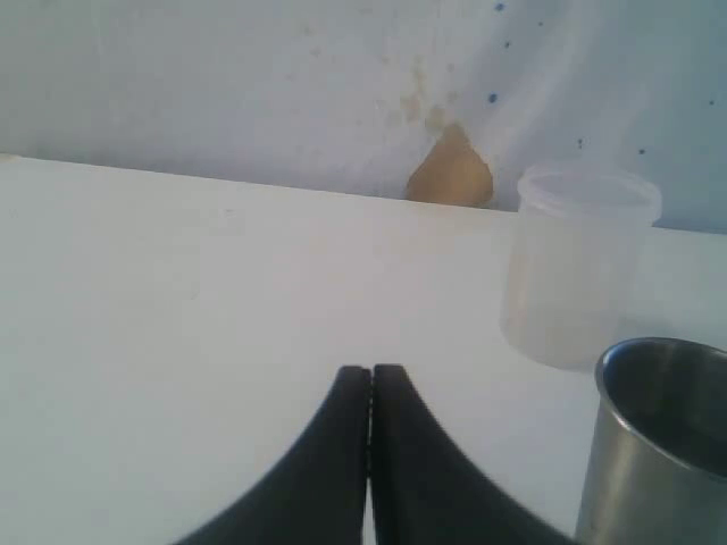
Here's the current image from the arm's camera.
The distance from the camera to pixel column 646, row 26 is 604 mm.
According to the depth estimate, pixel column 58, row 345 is 432 mm from the camera.
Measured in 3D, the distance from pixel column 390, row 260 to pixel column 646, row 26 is 372 mm.
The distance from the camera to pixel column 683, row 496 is 206 mm.
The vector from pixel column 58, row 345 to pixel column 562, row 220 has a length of 386 mm.
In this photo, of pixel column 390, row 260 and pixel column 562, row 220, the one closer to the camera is pixel column 562, row 220.
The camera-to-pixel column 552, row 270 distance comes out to 412 mm.
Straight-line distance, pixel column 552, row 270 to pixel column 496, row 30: 338 mm.
